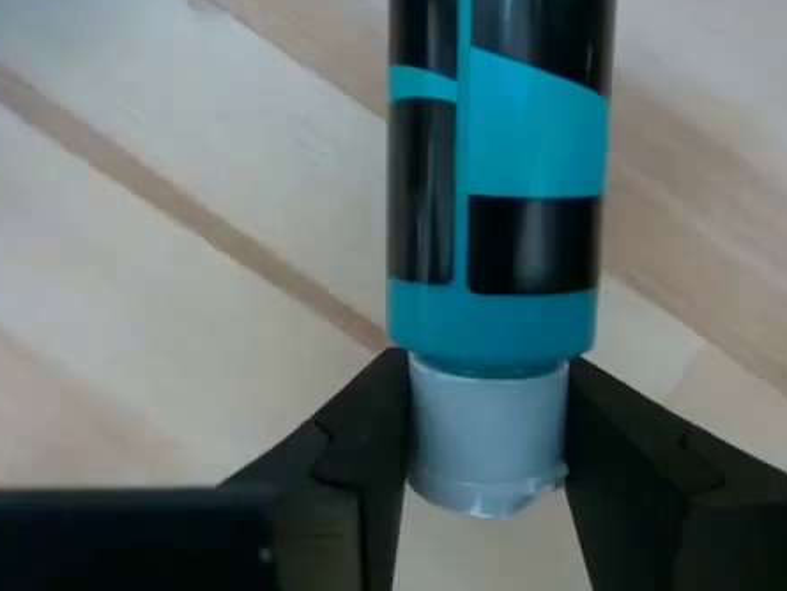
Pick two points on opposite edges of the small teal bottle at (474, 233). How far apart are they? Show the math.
Actual span ≈ 3.1 cm
Opposite edges: (388, 232), (599, 235)
Span in the image = √((599 − 388)² + (235 − 232)²) = 211 px
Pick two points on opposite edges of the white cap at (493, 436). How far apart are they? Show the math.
Actual span ≈ 2.3 cm
Opposite edges: (414, 435), (563, 438)
Span in the image = √((563 − 414)² + (438 − 435)²) = 149 px
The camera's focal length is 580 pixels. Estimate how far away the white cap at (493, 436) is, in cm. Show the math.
Depth = focal length × actual span / span in the image = 580 × 2.3 / 149 = 9.0 cm
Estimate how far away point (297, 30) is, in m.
0.12
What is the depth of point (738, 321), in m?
0.13
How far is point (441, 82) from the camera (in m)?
0.08
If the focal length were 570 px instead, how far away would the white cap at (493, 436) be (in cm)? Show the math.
Depth = focal length × actual span / span in the image = 570 × 2.3 / 149 = 8.8 cm
